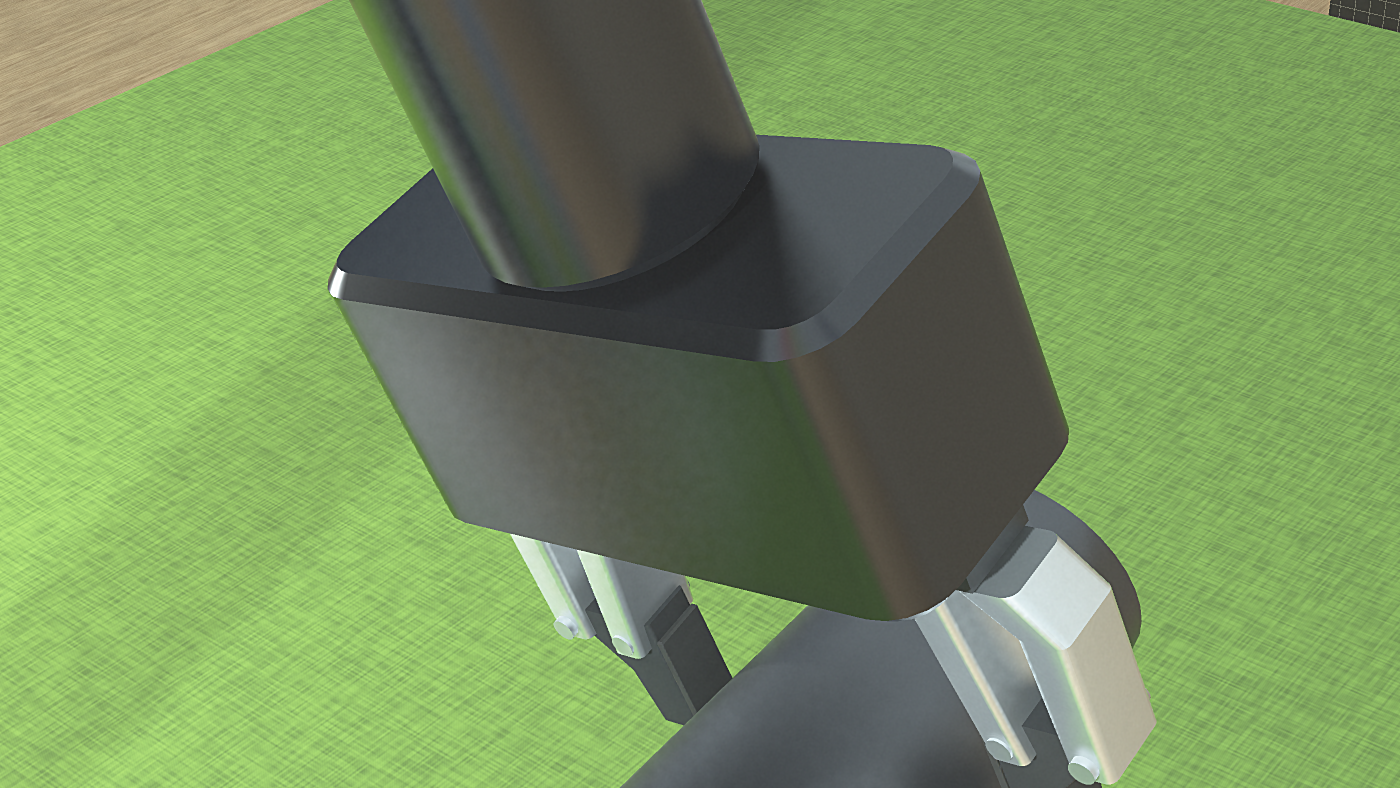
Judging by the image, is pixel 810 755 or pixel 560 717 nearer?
pixel 810 755

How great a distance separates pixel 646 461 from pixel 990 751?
7.4cm

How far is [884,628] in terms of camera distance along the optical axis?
377mm

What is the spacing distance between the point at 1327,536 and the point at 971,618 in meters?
0.737

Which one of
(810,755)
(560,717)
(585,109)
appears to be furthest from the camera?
(560,717)

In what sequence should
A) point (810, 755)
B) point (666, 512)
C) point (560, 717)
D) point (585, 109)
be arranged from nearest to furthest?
point (585, 109) < point (666, 512) < point (810, 755) < point (560, 717)

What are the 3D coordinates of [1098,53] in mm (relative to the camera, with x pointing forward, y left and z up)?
(1482, -264, 225)

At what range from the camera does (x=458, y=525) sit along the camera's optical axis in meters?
1.060

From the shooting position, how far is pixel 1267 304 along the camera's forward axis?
1203 mm

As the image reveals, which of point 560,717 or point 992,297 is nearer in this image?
point 992,297

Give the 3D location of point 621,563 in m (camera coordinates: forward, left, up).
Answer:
(0.386, 0.014, -0.029)

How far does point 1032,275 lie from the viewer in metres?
1.238

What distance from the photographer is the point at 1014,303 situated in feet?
1.027

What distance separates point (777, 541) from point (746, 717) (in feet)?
0.204

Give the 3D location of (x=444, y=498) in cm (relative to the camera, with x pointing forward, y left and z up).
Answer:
(36.8, 4.2, -1.7)

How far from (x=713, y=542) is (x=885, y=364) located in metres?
0.046

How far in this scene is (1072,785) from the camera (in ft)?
1.149

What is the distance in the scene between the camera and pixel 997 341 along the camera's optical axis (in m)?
0.311

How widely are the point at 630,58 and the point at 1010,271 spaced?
6.2cm

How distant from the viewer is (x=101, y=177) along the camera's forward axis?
4.536 feet

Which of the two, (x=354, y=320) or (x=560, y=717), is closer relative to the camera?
(x=354, y=320)

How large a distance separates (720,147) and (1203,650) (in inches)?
27.68

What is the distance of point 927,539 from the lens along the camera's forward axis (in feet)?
1.000
